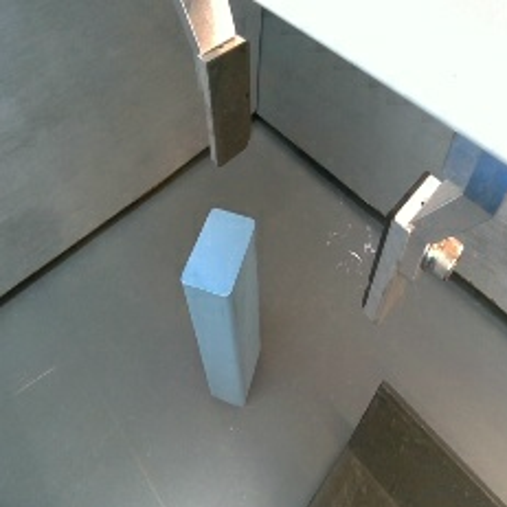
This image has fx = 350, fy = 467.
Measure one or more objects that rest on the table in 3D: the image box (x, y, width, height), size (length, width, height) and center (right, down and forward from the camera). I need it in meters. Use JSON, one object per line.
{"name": "blue rectangular block", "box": [182, 209, 79, 197], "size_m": [0.041, 0.029, 0.100], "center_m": [-0.014, 0.038, 0.211]}

